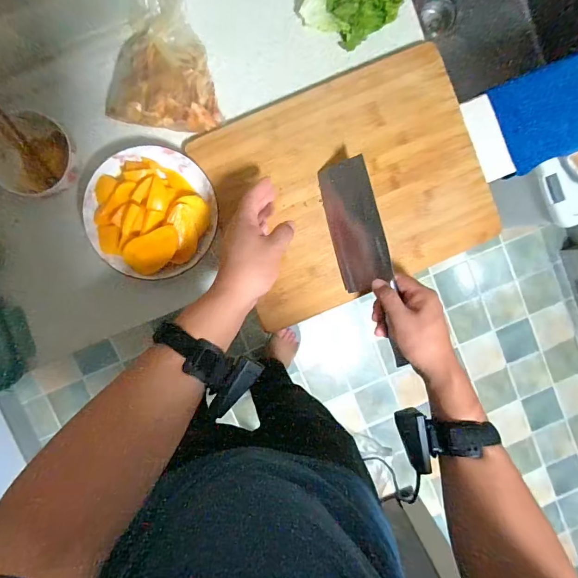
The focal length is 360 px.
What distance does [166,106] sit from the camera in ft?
1.527

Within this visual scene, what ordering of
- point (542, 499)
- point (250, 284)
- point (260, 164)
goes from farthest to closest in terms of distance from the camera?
point (542, 499), point (260, 164), point (250, 284)

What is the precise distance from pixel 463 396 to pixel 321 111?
412 millimetres

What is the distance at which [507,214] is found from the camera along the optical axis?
1325 millimetres

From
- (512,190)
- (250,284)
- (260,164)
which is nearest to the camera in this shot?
(250,284)

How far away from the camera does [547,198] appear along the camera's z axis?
97.9cm

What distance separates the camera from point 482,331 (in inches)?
54.84

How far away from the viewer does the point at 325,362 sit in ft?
4.573

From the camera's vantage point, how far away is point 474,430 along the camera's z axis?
1.298ft

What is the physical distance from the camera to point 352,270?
51.9 centimetres

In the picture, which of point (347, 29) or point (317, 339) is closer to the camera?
point (347, 29)

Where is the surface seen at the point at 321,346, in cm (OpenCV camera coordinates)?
(12.6, 22.1, 139.3)

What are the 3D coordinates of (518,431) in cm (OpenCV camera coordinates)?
(89.8, 56.0, 141.4)

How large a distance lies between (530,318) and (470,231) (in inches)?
43.79

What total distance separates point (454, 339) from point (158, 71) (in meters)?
1.319

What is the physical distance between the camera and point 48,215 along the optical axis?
0.518 meters

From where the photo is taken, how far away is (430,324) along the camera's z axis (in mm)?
439

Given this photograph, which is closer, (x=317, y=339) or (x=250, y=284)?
(x=250, y=284)

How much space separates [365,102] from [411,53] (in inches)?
3.78

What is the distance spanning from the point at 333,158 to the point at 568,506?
1781 millimetres

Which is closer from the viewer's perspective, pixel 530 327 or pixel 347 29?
pixel 347 29

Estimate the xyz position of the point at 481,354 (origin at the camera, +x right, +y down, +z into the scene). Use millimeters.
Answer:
(743, 253, 1393)

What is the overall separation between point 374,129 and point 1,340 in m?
0.611
